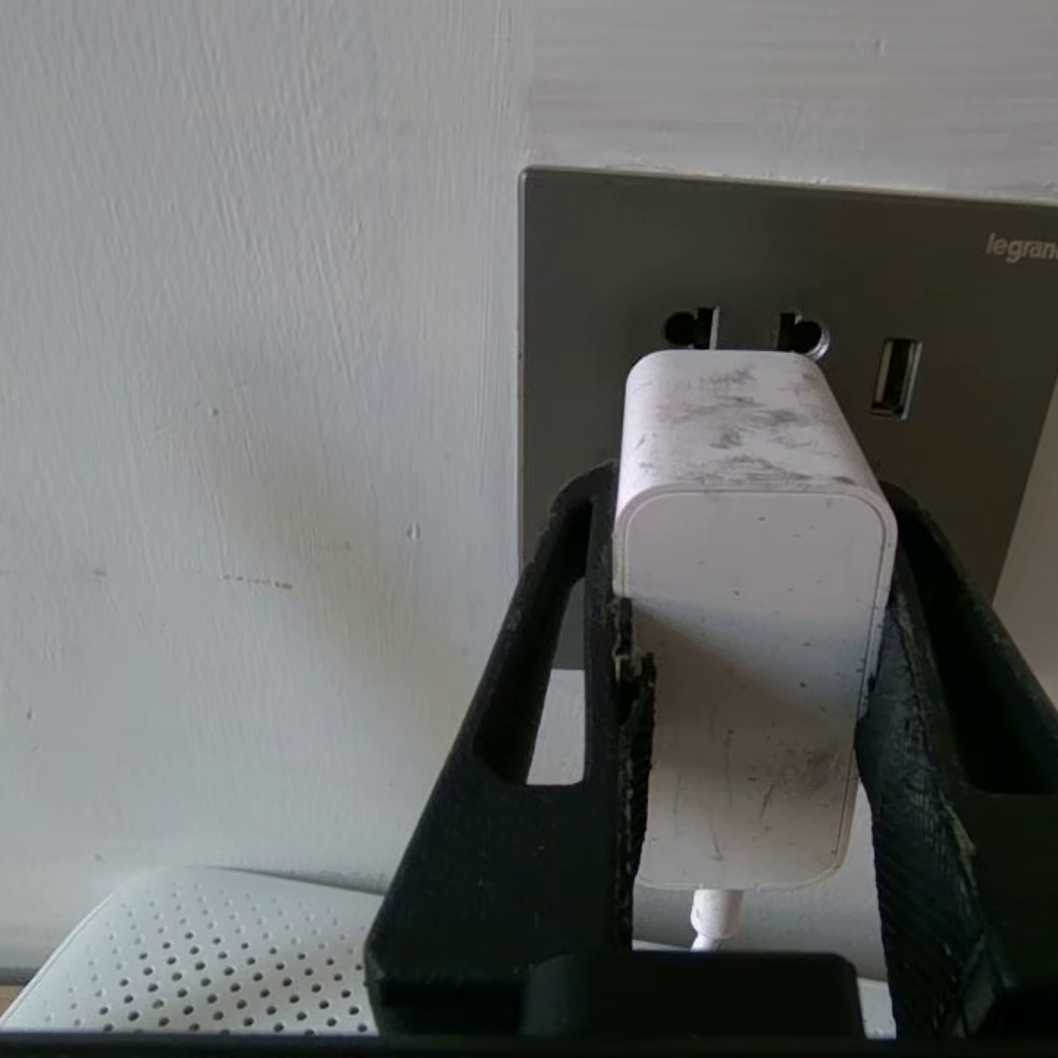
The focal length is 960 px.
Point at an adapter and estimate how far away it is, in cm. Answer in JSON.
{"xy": [748, 619], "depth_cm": 10.3}
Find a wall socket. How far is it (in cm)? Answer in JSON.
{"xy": [1005, 426], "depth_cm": 16.4}
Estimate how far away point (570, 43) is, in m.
0.146
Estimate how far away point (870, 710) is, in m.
0.107
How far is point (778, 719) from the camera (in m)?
0.109
